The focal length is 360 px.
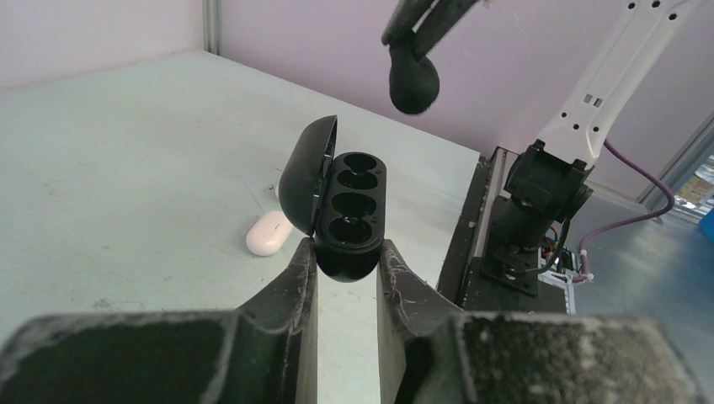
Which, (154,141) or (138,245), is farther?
(154,141)

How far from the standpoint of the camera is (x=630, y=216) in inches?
25.53

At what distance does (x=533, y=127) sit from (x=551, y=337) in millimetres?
782

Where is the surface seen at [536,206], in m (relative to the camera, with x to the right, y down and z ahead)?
(0.209, 0.004, 0.425)

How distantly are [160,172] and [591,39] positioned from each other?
0.717m

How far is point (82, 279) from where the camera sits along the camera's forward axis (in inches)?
13.04

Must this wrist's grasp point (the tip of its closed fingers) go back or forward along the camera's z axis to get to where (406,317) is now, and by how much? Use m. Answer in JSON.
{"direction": "back", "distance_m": 0.078}

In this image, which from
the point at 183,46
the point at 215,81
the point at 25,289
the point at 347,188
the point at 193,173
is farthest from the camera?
the point at 183,46

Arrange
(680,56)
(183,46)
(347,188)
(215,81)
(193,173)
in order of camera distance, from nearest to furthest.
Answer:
(347,188)
(193,173)
(680,56)
(215,81)
(183,46)

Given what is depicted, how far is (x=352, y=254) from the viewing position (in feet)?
0.382

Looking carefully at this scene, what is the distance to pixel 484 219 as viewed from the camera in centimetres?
53.9

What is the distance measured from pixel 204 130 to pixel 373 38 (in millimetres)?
398

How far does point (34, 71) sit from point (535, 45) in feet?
2.805

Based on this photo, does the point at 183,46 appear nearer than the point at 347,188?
No

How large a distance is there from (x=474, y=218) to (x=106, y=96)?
0.636 m

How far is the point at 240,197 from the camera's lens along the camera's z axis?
0.470m

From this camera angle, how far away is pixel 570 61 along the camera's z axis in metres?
0.642

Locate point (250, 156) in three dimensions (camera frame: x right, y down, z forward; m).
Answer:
(-0.166, -0.072, 0.551)

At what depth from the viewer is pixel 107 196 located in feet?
1.385

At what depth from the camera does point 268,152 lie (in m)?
0.567

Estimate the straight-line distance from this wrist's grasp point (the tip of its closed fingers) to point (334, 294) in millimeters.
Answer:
244

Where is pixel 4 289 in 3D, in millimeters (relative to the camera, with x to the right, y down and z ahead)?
(-306, 74, 310)

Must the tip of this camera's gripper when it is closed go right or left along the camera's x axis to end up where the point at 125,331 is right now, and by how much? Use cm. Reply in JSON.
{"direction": "left", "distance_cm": 1.9}

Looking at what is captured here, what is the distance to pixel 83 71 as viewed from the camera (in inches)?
25.70

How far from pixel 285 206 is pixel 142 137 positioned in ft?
1.708

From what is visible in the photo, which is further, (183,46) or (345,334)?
(183,46)

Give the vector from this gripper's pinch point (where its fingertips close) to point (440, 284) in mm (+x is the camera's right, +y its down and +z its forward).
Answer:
(99, 80, 282)
